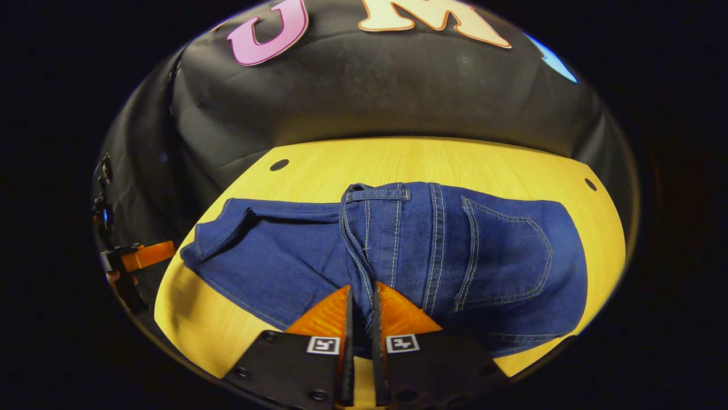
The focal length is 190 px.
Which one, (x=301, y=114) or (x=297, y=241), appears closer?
(x=297, y=241)

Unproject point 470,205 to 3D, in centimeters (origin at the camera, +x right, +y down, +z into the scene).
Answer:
(11.7, -0.5, 17.7)

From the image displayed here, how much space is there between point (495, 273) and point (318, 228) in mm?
203

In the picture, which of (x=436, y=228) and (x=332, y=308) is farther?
(x=436, y=228)

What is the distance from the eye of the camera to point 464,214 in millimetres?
169

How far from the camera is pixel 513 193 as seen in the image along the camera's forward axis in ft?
0.794

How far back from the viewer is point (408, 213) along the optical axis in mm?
171

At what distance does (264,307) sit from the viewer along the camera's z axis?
14.0 centimetres

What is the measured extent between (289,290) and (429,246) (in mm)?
144

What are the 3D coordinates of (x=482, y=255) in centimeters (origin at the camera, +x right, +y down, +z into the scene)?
(11.1, 5.0, 14.2)

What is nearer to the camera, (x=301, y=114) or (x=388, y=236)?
(x=388, y=236)

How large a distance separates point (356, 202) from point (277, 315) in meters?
0.159

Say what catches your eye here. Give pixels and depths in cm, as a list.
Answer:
- yellow wooden table (398, 157): 36.7 cm
- jeans (455, 250): 14.6 cm

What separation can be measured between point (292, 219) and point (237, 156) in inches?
22.73

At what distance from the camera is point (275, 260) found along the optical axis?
18.4cm

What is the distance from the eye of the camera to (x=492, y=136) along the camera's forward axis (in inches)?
13.54

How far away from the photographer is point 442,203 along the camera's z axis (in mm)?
173

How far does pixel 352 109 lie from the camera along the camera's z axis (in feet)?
1.234
